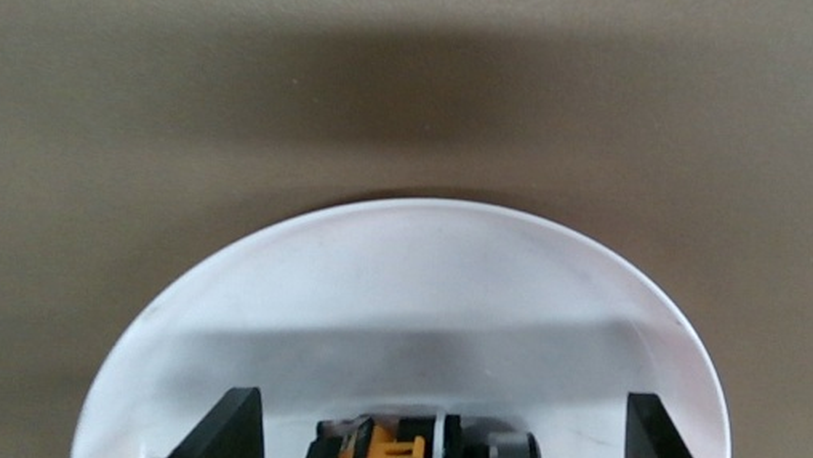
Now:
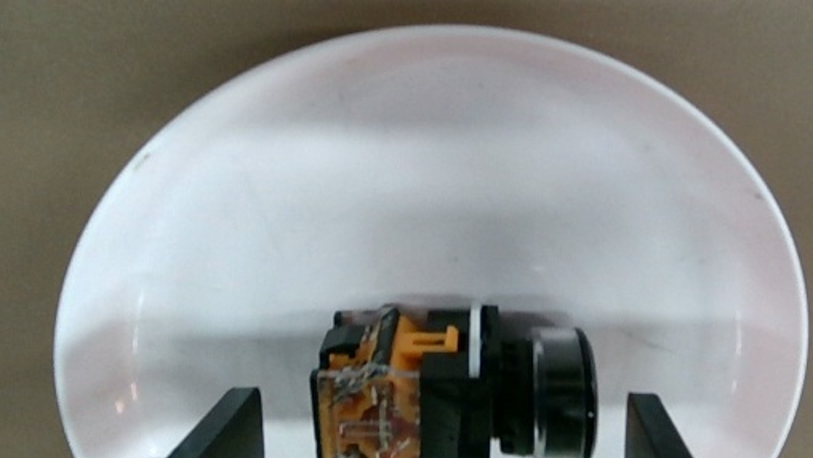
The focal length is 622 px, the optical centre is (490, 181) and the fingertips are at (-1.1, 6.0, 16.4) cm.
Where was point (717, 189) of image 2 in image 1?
[647, 312]
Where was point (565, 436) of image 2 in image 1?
out of view
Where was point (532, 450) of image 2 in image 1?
out of view
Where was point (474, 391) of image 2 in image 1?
out of view
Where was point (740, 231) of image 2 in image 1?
[668, 343]
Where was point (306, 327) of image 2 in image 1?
[292, 436]
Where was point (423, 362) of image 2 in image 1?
out of view
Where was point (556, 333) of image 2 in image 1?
[509, 438]
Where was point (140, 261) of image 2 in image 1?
[145, 387]
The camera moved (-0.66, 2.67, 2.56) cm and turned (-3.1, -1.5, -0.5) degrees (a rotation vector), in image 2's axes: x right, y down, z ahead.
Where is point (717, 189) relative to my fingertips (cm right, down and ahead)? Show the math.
In image 1: (647, 312)
Lens distortion: small
Corrected for the turn = (647, 312) rotated by (3.1, 1.5, 0.5) degrees = (662, 279)
Disparity in y = 279 - 189 = 90 px
Pixels from centre = 279 - 181 = 98 px
Depth = (focal length * move down - pixels from centre * move ahead) / disparity = (622 * 2.67 - 98 * 2.56) / 90 = (1660.74 - 250.88) / 90 = 1409.86 / 90 = 15.7 cm
Right of the camera = (x - centre x) * depth / focal length = (717 - 490) * 15.7 / 622 = 5.7 cm
Down from the camera = (y - centre y) * depth / focal length = (189 - 181) * 15.7 / 622 = 0.2 cm
Offset = (right, down, depth) - fingertips = (5.7, 0.2, 15.7) - (-1.1, 6.0, 16.4) = (6.8, -5.8, -0.7) cm
Between the fingers? no
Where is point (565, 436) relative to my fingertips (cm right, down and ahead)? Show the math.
In image 1: out of view, so can't triangulate
Estimated depth ~ 14.8 cm
Right of the camera = (x - centre x) * depth / focal length = (565 - 490) * 14.8 / 622 = 1.8 cm
Down from the camera = (y - centre y) * depth / focal length = (436 - 181) * 14.8 / 622 = 6.1 cm
Offset = (right, down, depth) - fingertips = (1.8, 6.1, 14.8) - (-1.1, 6.0, 16.4) = (2.9, 0.1, -1.6) cm
Between the fingers? maybe
